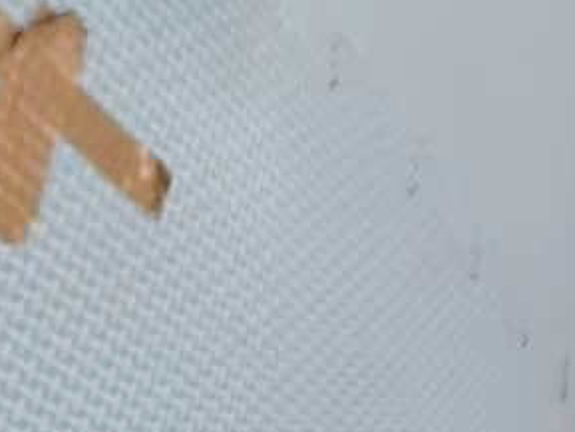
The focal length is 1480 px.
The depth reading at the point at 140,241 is 37.5 centimetres.
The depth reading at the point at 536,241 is 63.7 centimetres.
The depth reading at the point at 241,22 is 42.2 centimetres.
